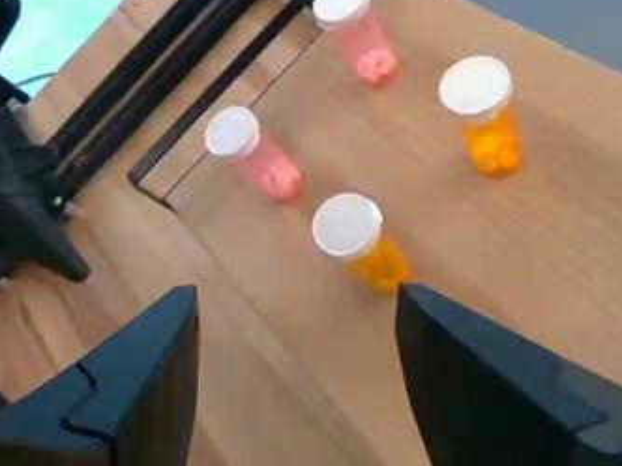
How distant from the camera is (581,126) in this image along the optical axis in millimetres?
280

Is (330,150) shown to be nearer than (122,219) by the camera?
Yes

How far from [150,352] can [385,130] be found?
25.8 centimetres

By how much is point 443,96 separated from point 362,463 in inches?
10.40

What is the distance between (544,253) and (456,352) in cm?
19.6

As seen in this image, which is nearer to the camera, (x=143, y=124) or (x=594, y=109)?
(x=594, y=109)

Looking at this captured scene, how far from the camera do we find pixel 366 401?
0.272 metres

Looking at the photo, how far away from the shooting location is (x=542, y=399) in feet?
0.227

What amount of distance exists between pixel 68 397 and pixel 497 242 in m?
0.237

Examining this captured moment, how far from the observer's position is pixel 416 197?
0.297m

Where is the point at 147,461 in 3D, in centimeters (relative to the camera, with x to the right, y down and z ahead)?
(-1.9, 2.6, 6.9)

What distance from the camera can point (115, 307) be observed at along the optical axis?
0.537 metres

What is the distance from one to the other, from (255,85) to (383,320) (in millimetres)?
167

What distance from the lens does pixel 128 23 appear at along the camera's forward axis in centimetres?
68.0

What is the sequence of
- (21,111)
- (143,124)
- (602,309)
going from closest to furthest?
1. (602,309)
2. (143,124)
3. (21,111)

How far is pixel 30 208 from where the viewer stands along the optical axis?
0.652ft

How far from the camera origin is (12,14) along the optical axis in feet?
0.656

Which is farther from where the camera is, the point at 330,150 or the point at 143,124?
the point at 143,124

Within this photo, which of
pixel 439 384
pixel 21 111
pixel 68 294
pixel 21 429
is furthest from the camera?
pixel 21 111

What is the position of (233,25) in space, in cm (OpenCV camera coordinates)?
(-8.1, -21.5, 61.2)

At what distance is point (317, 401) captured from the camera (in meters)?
0.435

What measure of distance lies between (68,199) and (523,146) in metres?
0.469

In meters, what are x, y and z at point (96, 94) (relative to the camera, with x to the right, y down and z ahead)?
(-0.233, -0.151, 0.633)
